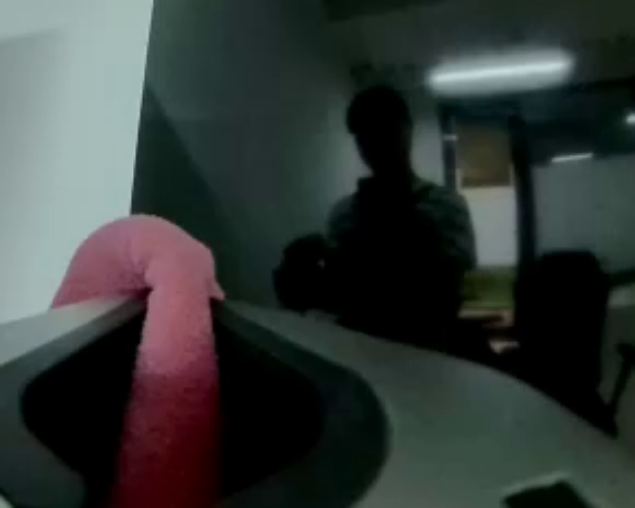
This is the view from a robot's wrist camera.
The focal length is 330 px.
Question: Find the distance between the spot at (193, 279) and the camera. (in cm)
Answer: Roughly 10.3 cm

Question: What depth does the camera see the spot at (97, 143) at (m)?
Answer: Roughly 0.441 m

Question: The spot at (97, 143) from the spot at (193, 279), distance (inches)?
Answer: Roughly 19.5 in

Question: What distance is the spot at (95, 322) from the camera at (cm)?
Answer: Roughly 7.5 cm

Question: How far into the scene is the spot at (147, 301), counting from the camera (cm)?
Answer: Roughly 9.6 cm

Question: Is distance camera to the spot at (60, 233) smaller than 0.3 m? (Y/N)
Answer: N

